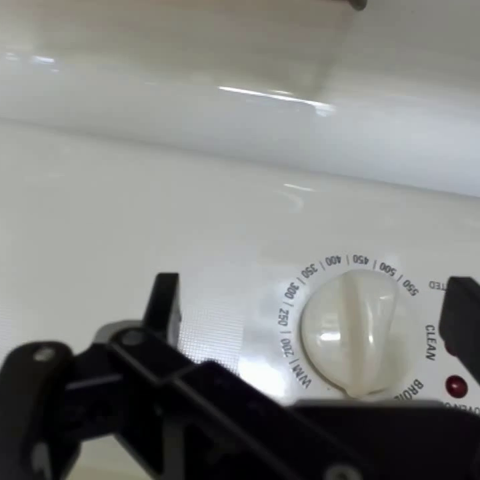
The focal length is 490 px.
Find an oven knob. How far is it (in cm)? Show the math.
Pixel: (349, 312)
Opposite edges: (300, 329), (389, 336)
Apparent span = √((389 - 300)² + (336 - 329)²) = 89 px
True span ≈ 3.8 cm
Depth = focal length · true span / apparent span = 490 · 3.8 / 89 = 20.9 cm
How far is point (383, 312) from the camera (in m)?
0.210
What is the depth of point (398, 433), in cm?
8.8
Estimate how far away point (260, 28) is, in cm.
34.0
